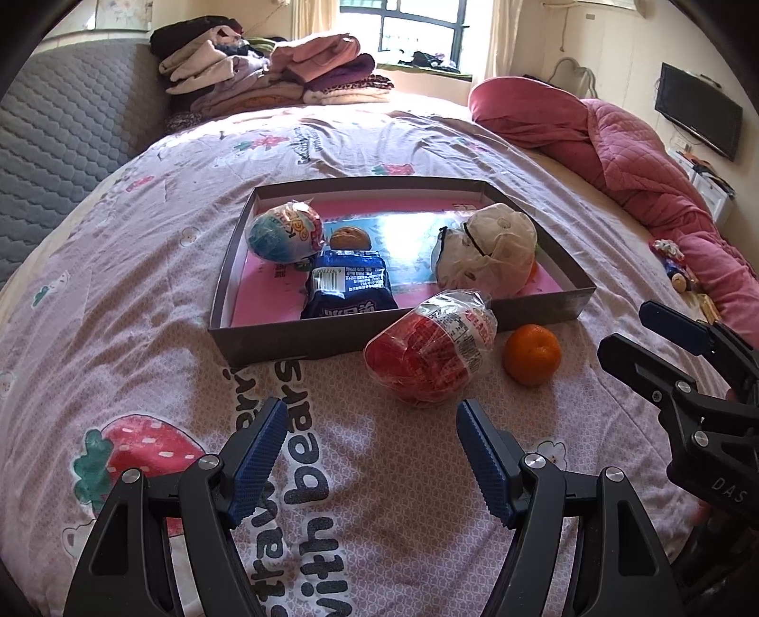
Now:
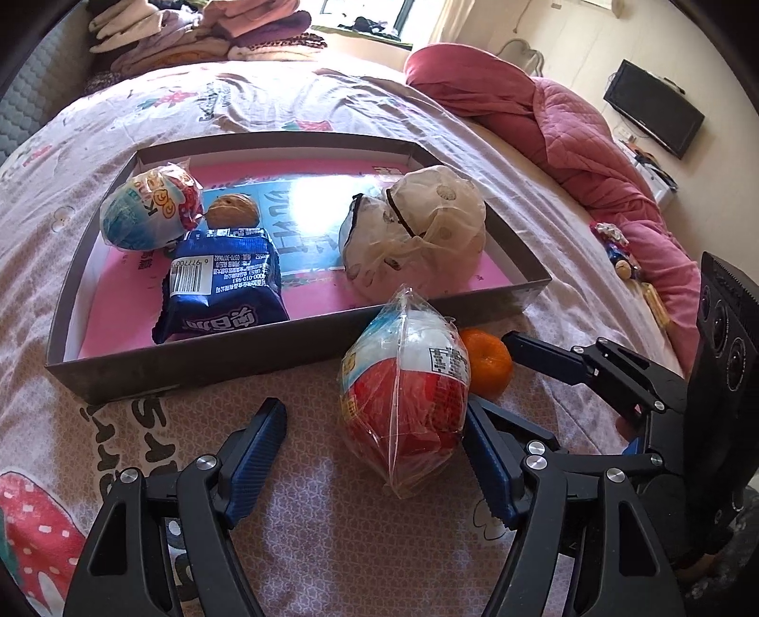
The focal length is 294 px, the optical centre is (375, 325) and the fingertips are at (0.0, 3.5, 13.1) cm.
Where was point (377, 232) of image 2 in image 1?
[458, 254]
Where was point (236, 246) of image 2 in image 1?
[360, 261]
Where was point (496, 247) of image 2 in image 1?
[552, 264]
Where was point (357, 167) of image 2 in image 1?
[440, 205]
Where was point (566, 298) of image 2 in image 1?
[617, 307]
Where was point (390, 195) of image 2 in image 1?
[466, 227]
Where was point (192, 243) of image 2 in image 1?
[328, 258]
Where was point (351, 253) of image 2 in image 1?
[441, 269]
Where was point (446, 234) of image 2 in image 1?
[507, 253]
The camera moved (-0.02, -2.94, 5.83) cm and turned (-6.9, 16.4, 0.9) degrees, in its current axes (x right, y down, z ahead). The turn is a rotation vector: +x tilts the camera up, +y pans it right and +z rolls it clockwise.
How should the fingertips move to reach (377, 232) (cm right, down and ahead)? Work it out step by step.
Same point in image 1: (458, 254)
Lens distortion: too large to triangulate
Estimated depth ≈ 14.2 cm
Right of the camera ≈ 0.1 cm
Down from the camera ≈ -4.7 cm
From the fingertips = (right, down, depth) − fingertips = (0.1, -4.7, 14.2) − (0.0, 3.5, 13.1) = (0.1, -8.2, 1.1) cm
Between the fingers? no
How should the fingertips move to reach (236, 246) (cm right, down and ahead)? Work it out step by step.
Same point in image 1: (360, 261)
Lens distortion: too large to triangulate
Estimated depth ≈ 12.8 cm
Right of the camera ≈ -6.7 cm
Down from the camera ≈ -3.9 cm
From the fingertips = (right, down, depth) − fingertips = (-6.7, -3.9, 12.8) − (0.0, 3.5, 13.1) = (-6.7, -7.4, -0.3) cm
Between the fingers? no
